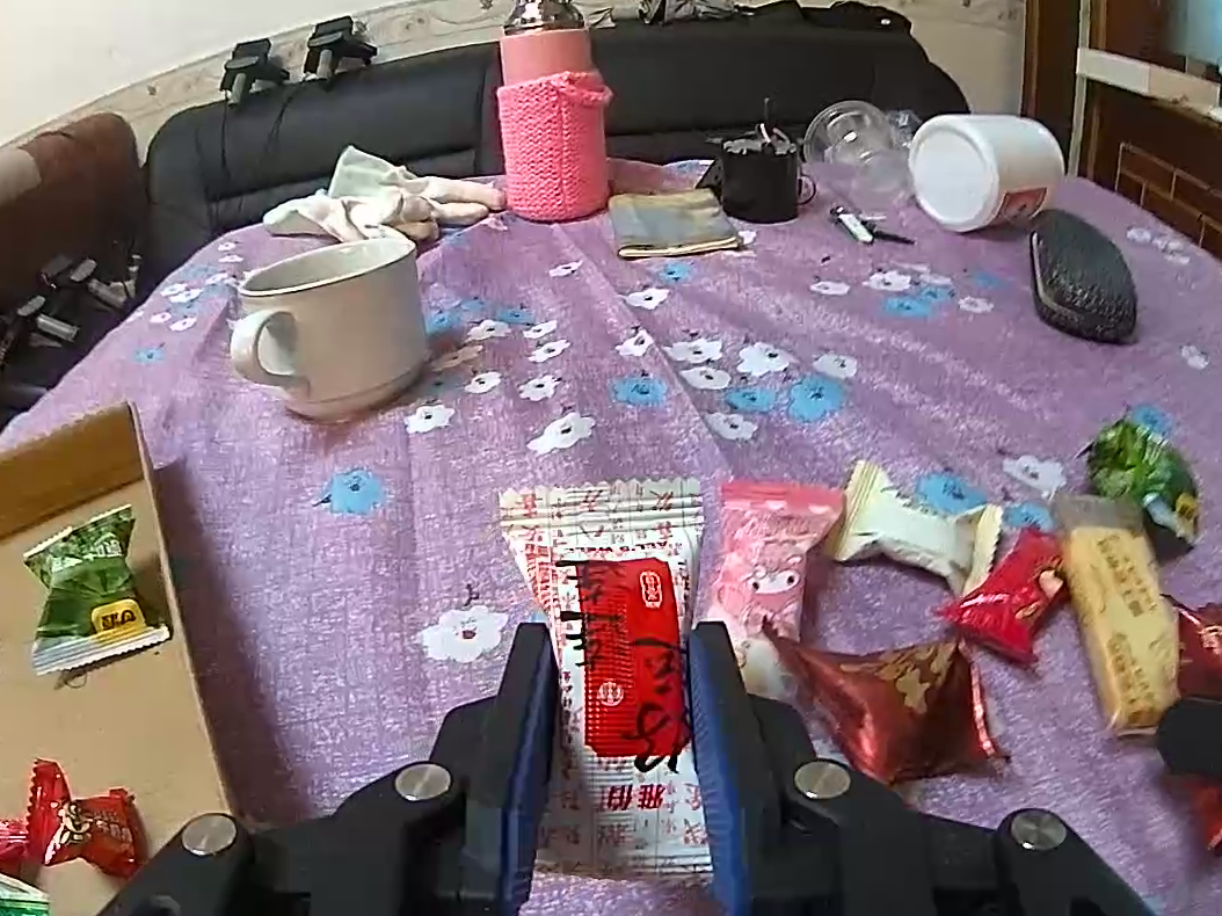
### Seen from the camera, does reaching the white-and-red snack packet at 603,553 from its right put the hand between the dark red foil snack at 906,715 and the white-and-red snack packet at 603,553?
Yes

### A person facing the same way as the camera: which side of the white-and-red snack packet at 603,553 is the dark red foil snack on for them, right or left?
Right

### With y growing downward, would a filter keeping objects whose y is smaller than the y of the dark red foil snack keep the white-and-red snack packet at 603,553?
Yes

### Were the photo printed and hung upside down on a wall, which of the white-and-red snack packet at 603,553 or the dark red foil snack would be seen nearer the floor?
The white-and-red snack packet

